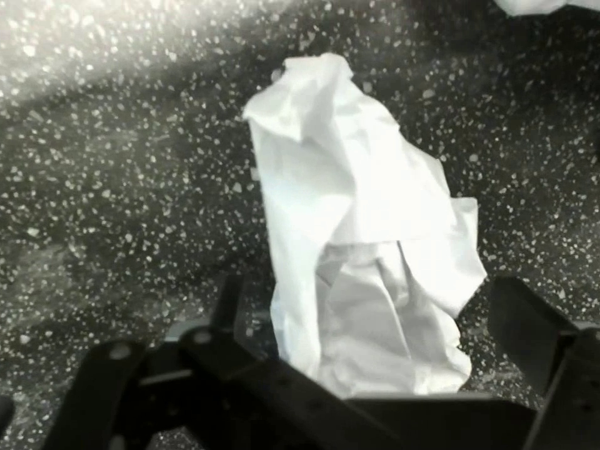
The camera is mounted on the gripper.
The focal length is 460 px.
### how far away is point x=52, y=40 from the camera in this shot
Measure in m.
Approximately 0.157 m.

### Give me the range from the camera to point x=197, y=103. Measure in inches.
About 6.7 in.

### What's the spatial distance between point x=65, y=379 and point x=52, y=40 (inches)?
Just about 5.8 in.

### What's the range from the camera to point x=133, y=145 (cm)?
It's roughly 17.3 cm from the lens.

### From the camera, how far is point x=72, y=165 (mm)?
It's roughly 173 mm from the lens.

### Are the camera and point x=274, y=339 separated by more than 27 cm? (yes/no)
No

